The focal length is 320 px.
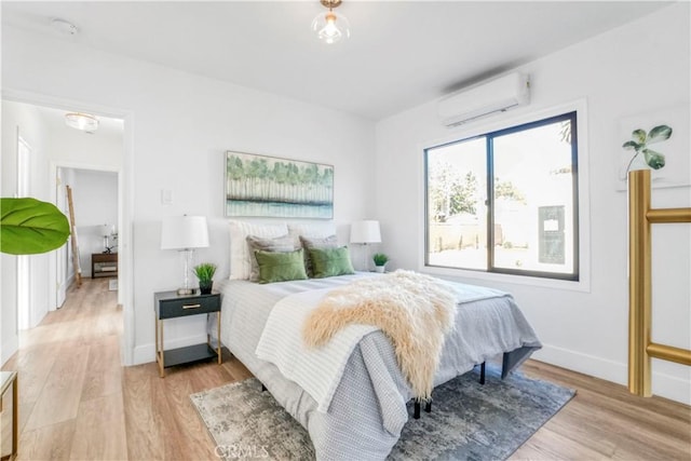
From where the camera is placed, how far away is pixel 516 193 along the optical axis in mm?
3080

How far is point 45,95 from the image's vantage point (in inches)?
95.1

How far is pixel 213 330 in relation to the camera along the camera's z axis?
9.68 feet

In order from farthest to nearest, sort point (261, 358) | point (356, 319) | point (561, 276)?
point (561, 276), point (261, 358), point (356, 319)

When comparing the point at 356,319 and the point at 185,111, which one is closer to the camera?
the point at 356,319

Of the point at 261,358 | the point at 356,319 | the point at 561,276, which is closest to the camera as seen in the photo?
the point at 356,319

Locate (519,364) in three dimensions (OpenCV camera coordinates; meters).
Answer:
(1.31, 1.01, 2.43)

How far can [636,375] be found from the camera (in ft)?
2.15

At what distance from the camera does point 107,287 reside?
596 cm

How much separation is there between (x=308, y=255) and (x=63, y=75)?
2.42 metres

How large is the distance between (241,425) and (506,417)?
61.2 inches

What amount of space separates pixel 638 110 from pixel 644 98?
0.26 ft

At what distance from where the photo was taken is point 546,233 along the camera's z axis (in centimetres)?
286

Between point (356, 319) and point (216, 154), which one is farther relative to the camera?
point (216, 154)

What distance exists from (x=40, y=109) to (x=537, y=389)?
5.73 metres

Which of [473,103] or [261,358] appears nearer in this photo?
[261,358]

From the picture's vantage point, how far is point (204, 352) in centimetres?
278

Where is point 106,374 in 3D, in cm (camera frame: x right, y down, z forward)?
(-186, 111, 250)

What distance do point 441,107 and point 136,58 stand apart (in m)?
2.87

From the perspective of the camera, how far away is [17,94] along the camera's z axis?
7.63 ft

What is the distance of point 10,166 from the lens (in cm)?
281

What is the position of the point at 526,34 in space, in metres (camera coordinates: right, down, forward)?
(1.37, -1.49, 2.44)

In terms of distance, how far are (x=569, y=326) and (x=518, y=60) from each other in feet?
7.56
